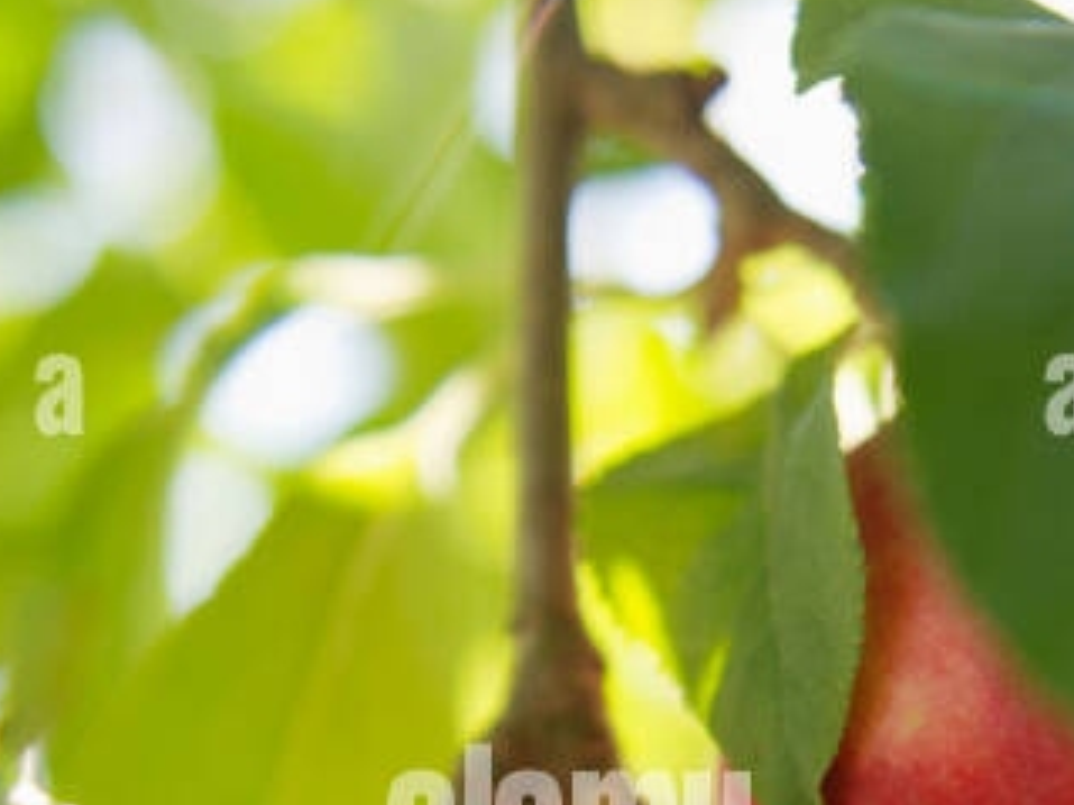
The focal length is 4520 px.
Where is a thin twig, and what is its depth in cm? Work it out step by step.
Pixel: (712, 163)
Opposite edges: (594, 55), (856, 294)
Size in pixels = sqrt((856 - 594)**2 + (294 - 55)**2) = 355 px
Physical size ~ 2.7 cm
Distance from the camera = focal length * physical size / size in pixels = 4520 * 2.7 / 355 = 34.4 cm
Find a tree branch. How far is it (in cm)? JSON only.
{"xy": [557, 143], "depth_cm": 34.3}
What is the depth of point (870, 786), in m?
0.288
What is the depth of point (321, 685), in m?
0.378
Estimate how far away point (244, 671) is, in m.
0.376
